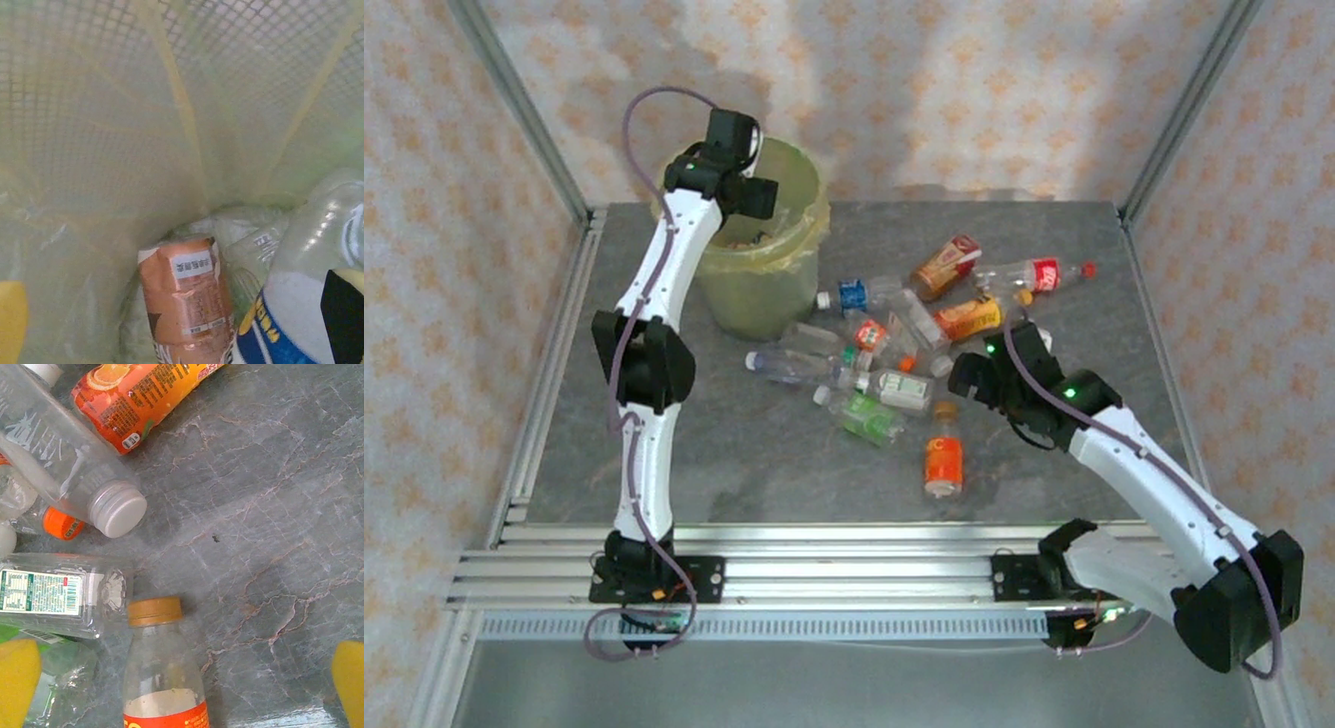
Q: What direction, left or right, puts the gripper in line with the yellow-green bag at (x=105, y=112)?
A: left
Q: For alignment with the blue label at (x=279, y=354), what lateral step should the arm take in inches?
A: right: 1.7
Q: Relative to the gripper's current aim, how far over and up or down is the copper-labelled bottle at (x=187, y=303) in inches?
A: right: 0.4, down: 4.5
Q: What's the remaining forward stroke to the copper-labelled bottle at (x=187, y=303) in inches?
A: 3.9
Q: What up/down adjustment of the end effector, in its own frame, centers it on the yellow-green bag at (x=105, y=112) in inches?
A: up: 1.3
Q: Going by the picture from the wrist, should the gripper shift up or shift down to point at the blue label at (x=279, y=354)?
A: down
